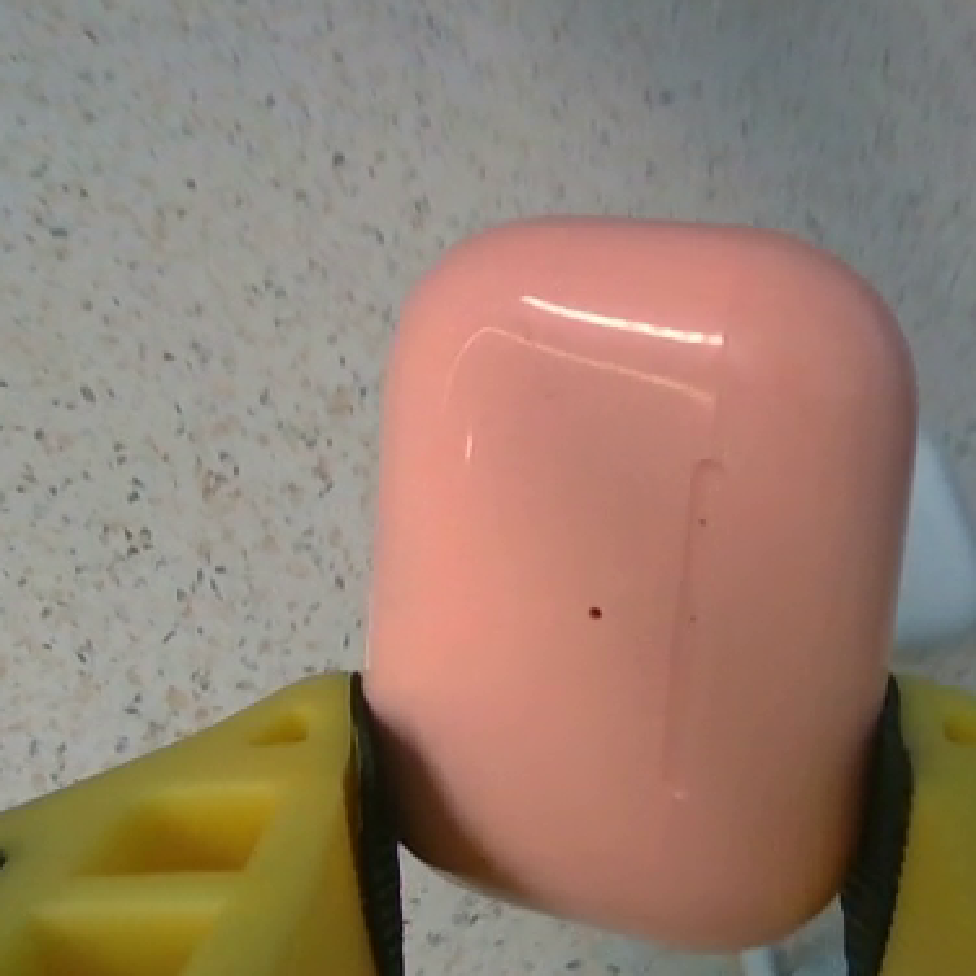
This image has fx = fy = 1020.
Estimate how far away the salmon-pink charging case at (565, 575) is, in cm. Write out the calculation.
Physical size ≈ 4.0 cm
Endpoints: (377, 558), (891, 605)
Apparent size = √((891 - 377)² + (605 - 558)²) = 516 px
Distance from the camera = focal length · physical size / apparent size = 1020 · 4.0 / 516 = 7.9 cm
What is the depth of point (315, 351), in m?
0.259
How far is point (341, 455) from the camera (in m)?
0.248
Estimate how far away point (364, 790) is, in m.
0.073
